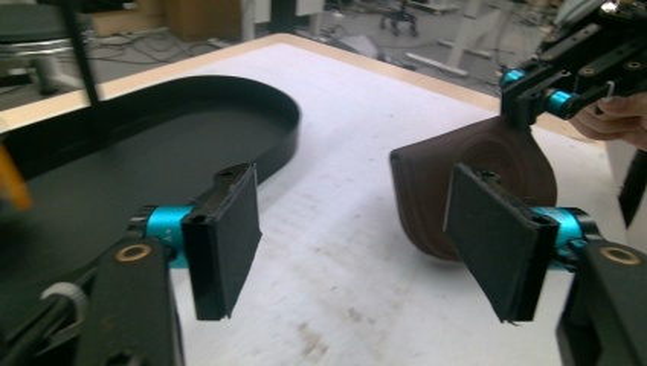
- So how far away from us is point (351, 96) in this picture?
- roughly 433 mm
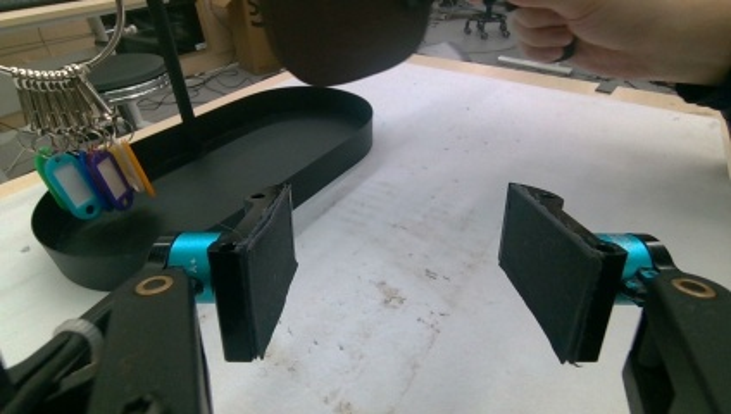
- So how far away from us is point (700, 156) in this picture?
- roughly 347 mm
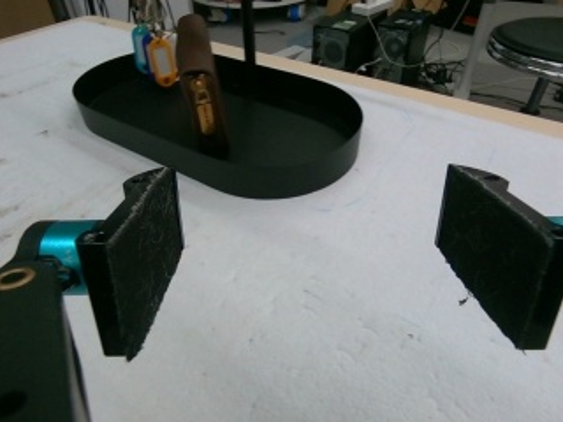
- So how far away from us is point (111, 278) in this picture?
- roughly 74 mm
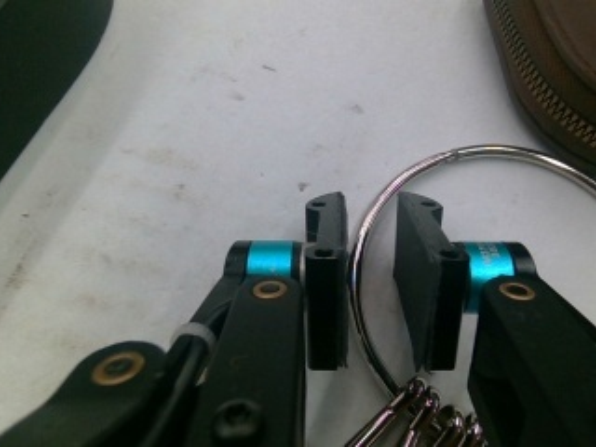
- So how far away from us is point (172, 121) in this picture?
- roughly 128 mm
